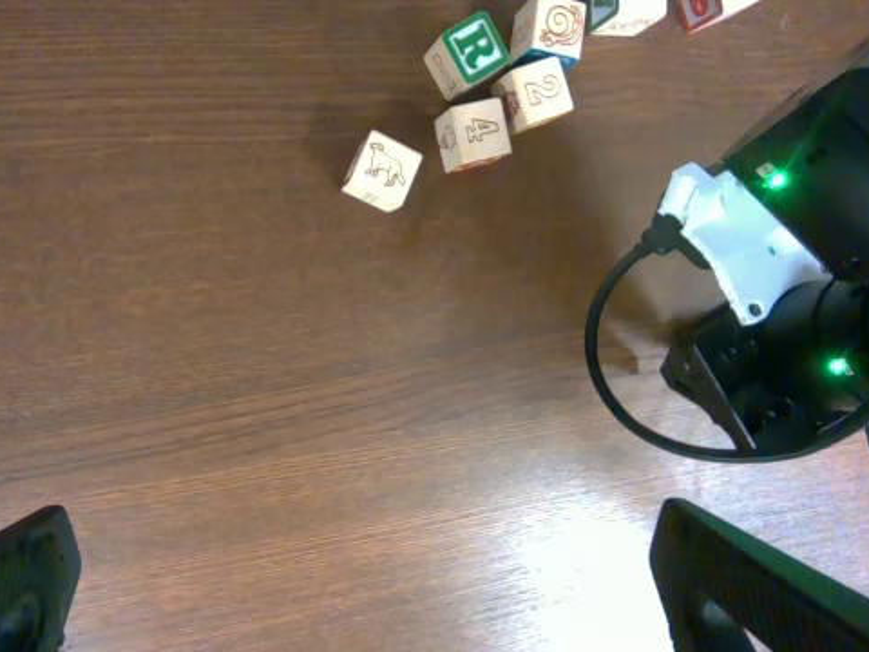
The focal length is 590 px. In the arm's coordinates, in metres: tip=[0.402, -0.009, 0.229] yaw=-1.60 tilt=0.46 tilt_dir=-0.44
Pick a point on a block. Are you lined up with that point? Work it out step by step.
Block: at (466, 57)
Going straight down, the gripper lands at: (284, 370)
Gap right in the image ≈ 0.093 m
Gap up in the image ≈ 0.168 m
Image right, in the arm's axes = (cos(yaw), sin(yaw)) = (cos(-1.60), sin(-1.60)) = (-0.029, -1.000)
Image up, in the arm's axes = (-sin(yaw), cos(yaw)) = (1.000, -0.029)
Move = gap right × image right + gap up × image up = 0.093 × (-0.029, -1.000) + 0.168 × (1.000, -0.029) = (0.165, -0.098) m
Goal = tip + move = (0.402, -0.009) + (0.165, -0.098) = (0.567, -0.107) m
Length of the move = √(0.165² + (-0.098)²) = 0.192 m
Lined up (within 0.02 m)? 0.192 ≥ 0.02, so no
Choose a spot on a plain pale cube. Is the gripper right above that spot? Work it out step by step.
Plain pale cube: at (386, 163)
Going straight down, the gripper lands at: (284, 370)
Gap right in the image ≈ 0.051 m
Gap up in the image ≈ 0.110 m
Image right, in the arm's axes = (cos(yaw), sin(yaw)) = (cos(-1.60), sin(-1.60)) = (-0.029, -1.000)
Image up, in the arm's axes = (-sin(yaw), cos(yaw)) = (1.000, -0.029)
Move = gap right × image right + gap up × image up = 0.051 × (-0.029, -1.000) + 0.110 × (1.000, -0.029) = (0.109, -0.054) m
Goal = tip + move = (0.402, -0.009) + (0.109, -0.054) = (0.511, -0.063) m
Length of the move = √(0.109² + (-0.054)²) = 0.122 m
Lined up (within 0.02 m)? 0.122 ≥ 0.02, so no
